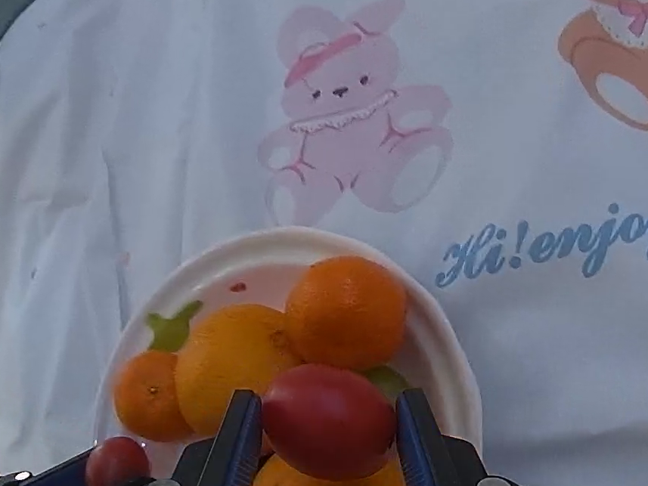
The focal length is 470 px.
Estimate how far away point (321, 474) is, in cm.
11.7
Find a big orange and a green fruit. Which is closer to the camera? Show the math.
Big orange: pixel (345, 312), depth ~ 15.2 cm
Green fruit: pixel (172, 332), depth ~ 23.4 cm
Depths: 15.2 < 23.4
Closer: big orange
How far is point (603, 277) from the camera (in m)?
0.141
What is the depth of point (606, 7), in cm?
15.9
